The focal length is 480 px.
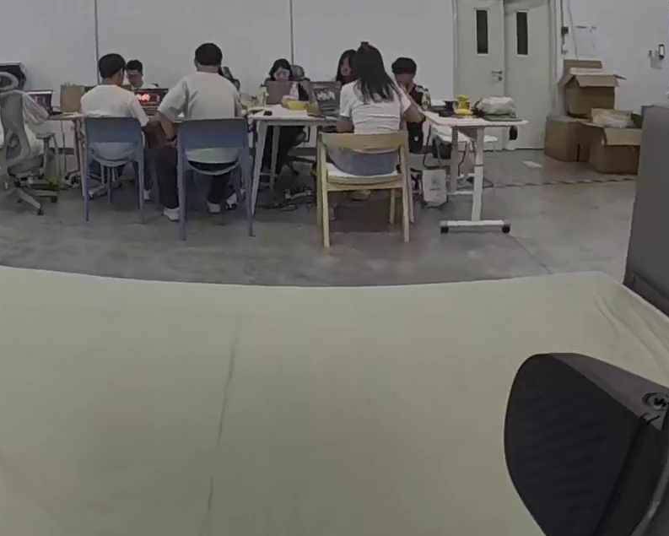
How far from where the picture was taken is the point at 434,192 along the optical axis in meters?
3.85

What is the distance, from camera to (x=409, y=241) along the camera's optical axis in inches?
125.12

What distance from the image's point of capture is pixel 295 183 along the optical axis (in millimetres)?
4343

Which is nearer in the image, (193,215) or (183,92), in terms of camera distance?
(183,92)

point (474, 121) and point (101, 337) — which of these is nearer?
point (101, 337)

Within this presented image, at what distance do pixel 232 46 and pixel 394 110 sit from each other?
3438 mm

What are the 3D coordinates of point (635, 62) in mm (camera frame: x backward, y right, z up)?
(-5744, 4506, 2544)

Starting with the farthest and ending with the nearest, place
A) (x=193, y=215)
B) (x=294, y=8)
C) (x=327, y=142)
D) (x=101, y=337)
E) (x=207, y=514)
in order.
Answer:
(x=294, y=8) → (x=193, y=215) → (x=327, y=142) → (x=101, y=337) → (x=207, y=514)

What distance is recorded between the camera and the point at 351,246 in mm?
3065

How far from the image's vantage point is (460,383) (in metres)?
0.97

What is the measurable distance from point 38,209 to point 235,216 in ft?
5.25

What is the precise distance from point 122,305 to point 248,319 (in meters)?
0.34

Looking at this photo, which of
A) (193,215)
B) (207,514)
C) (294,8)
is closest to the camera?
(207,514)

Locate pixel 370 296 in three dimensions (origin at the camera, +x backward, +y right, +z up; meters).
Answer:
(-1.329, 0.099, -0.080)

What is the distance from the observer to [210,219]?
3476 millimetres

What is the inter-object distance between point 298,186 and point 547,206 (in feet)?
7.18

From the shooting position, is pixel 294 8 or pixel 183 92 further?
pixel 294 8

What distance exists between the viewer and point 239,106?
301.0 centimetres

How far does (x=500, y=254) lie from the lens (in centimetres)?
294.3

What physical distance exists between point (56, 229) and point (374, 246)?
2242mm

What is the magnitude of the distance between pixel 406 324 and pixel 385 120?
1.89 m

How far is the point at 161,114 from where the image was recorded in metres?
2.88

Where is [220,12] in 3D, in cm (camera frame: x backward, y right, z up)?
(-509.1, -133.6, 306.6)
